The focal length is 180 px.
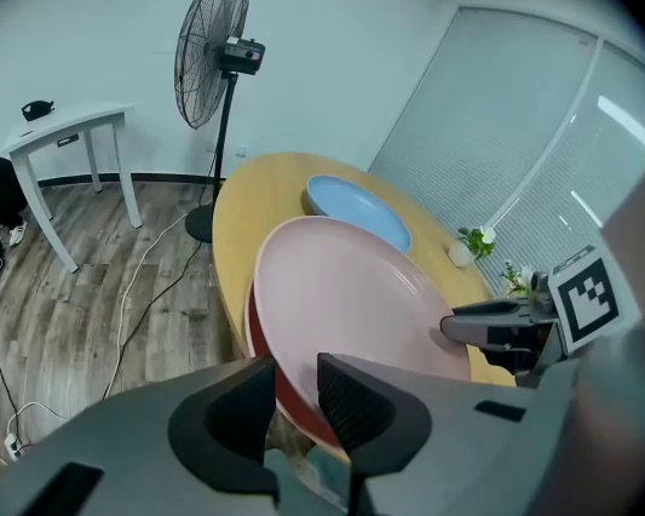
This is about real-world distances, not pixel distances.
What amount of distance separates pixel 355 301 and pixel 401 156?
1.574 metres

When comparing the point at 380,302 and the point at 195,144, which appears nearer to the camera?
the point at 380,302

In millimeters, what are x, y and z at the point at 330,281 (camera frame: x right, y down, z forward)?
(8, 23, 175)

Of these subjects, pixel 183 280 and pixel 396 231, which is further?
pixel 183 280

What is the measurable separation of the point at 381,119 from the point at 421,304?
5.648ft

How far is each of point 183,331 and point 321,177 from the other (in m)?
0.868

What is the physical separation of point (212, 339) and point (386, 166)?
1.764m

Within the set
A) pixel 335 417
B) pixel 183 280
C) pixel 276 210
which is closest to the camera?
pixel 335 417

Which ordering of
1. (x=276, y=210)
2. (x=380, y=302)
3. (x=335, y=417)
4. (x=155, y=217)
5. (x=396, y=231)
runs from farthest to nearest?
1. (x=155, y=217)
2. (x=396, y=231)
3. (x=276, y=210)
4. (x=380, y=302)
5. (x=335, y=417)

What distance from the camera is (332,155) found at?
1.538 metres

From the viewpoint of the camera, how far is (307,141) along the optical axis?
1413 mm

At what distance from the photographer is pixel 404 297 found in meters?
0.216

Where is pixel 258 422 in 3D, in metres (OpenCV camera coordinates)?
(-0.030, 0.082, 0.067)

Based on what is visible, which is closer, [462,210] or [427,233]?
[427,233]

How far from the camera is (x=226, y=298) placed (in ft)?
0.516

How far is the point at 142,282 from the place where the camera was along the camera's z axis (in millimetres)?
684

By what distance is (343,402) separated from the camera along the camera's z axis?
73 millimetres

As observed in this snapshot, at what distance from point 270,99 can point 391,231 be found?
1.436 m

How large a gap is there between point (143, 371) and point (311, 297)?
0.900 metres

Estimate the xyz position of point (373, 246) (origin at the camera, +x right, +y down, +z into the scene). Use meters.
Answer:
(0.065, -0.015, 0.232)

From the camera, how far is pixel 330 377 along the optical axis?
83mm

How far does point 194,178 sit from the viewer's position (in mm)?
1343

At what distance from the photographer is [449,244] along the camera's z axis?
663mm
